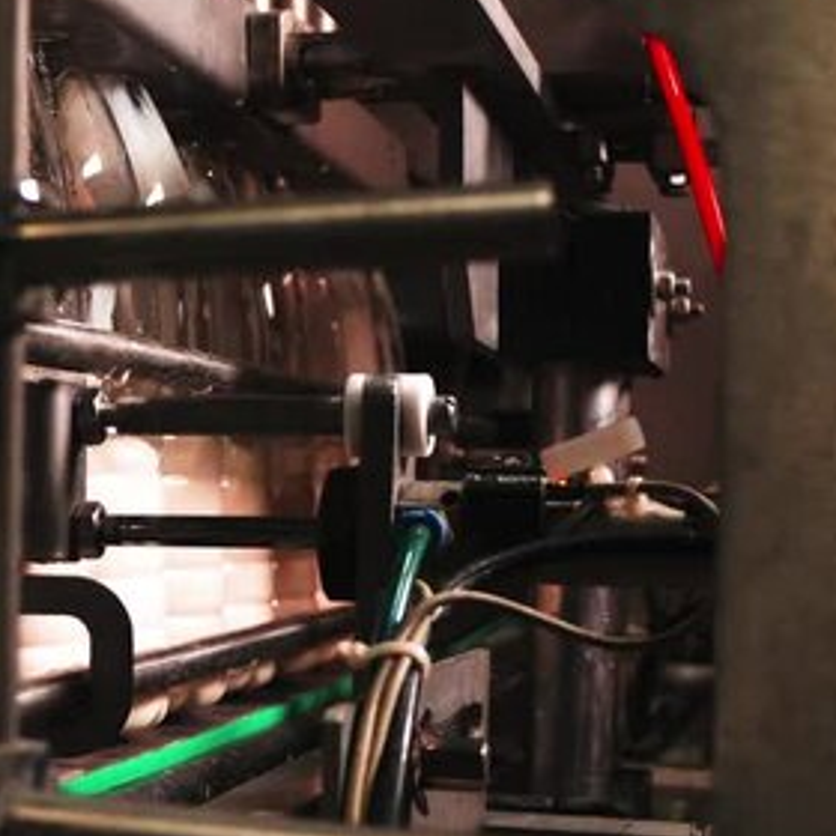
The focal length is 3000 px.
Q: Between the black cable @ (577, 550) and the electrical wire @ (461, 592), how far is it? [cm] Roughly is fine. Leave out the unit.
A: 4
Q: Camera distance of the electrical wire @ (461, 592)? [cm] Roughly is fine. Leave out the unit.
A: 80
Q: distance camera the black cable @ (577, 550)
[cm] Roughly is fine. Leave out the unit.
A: 82
